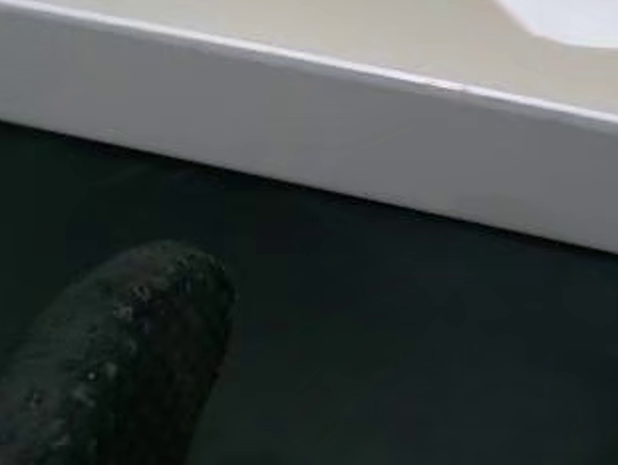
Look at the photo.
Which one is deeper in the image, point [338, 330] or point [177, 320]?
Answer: point [338, 330]
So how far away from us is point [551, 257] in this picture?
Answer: about 17.1 centimeters
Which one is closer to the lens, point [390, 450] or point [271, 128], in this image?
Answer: point [390, 450]
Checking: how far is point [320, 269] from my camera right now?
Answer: about 16.8 centimeters
